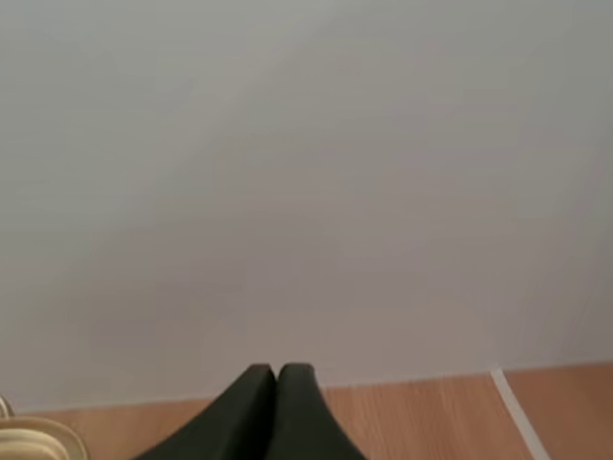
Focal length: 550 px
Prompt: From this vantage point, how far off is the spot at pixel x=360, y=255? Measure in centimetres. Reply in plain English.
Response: The photo places the spot at pixel x=360, y=255 at a depth of 48.9 cm.

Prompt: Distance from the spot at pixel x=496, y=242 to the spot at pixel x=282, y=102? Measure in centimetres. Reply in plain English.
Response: Going straight from the spot at pixel x=282, y=102 to the spot at pixel x=496, y=242 covers 22.4 cm.

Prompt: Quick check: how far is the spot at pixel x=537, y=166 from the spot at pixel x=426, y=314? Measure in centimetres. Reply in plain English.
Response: The spot at pixel x=537, y=166 and the spot at pixel x=426, y=314 are 16.6 cm apart.

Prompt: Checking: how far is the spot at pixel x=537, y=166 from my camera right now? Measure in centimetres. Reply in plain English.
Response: The depth at the spot at pixel x=537, y=166 is 46.2 cm.

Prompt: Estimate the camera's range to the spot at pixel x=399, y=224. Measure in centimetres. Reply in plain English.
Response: The spot at pixel x=399, y=224 is at a depth of 48.0 cm.

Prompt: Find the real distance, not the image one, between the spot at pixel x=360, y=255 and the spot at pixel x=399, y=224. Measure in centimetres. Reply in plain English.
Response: Between the spot at pixel x=360, y=255 and the spot at pixel x=399, y=224, the distance is 4.5 cm.

